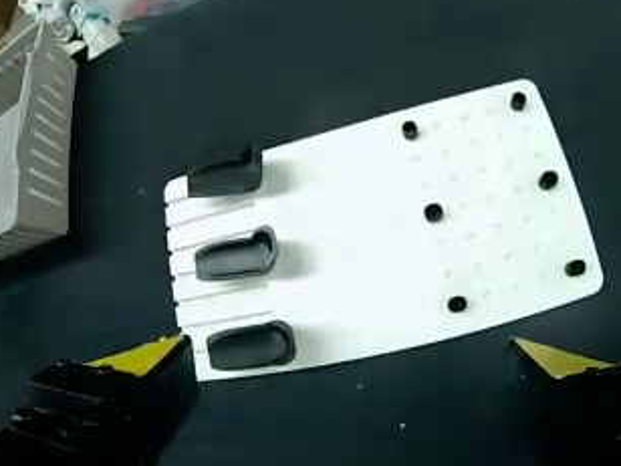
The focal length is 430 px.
What's the camera's distance to the spot at pixel column 11, row 339?
Answer:
That's 38.8 centimeters.
Report the depth value at the board located at column 382, row 228.
Answer:
The camera is 28.0 centimeters from the board located at column 382, row 228.
The spot at pixel column 130, row 327 and the board located at column 382, row 228: distance?
Answer:
22.7 centimeters
How far is the spot at pixel column 396, row 198 away from the spot at pixel column 341, row 376?
Answer:
approx 12.7 centimeters
Next: the spot at pixel column 609, row 194 or the spot at pixel column 130, row 327, which is closer to the camera?
Answer:
The spot at pixel column 609, row 194 is nearer the lens.
Is the spot at pixel column 396, row 198 less than 10 centimeters away from where the picture was taken?
Answer:
no
